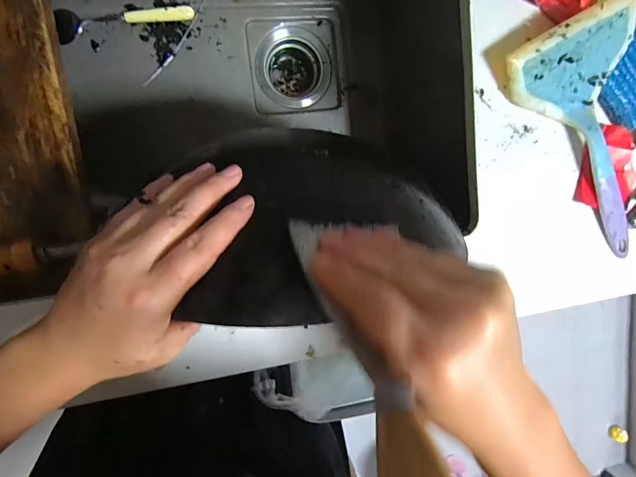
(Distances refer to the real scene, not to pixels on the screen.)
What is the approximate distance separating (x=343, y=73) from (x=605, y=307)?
168.0 centimetres

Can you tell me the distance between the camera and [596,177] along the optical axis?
353 millimetres

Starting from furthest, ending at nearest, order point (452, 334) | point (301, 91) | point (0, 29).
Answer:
point (301, 91) → point (0, 29) → point (452, 334)

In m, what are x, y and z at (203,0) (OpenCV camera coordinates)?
(-0.151, -0.314, 0.468)

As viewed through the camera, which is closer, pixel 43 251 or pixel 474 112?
pixel 43 251

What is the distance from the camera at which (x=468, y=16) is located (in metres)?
0.322

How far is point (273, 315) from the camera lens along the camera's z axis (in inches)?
8.16

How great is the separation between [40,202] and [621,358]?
6.971 ft

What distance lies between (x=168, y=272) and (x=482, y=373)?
16.3 cm

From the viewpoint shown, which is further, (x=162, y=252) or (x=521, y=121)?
(x=521, y=121)

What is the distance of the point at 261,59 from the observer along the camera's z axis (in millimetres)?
500

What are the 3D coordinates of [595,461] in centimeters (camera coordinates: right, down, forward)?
(134.3, 107.9, 172.0)

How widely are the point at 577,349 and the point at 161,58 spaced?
197.3 cm

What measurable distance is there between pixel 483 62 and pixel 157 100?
39.7 cm

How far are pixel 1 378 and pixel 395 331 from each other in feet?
0.717

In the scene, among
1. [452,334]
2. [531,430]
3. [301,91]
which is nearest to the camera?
[452,334]

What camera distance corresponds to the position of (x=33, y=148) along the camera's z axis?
31.4 centimetres

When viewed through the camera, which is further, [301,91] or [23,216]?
[301,91]

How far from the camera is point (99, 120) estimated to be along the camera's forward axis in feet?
1.479

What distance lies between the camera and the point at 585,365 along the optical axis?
163.7 cm

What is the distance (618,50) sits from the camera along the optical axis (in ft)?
1.057

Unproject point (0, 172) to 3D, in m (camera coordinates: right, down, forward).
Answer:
(-0.278, -0.058, 0.311)

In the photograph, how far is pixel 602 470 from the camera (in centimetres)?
171.8
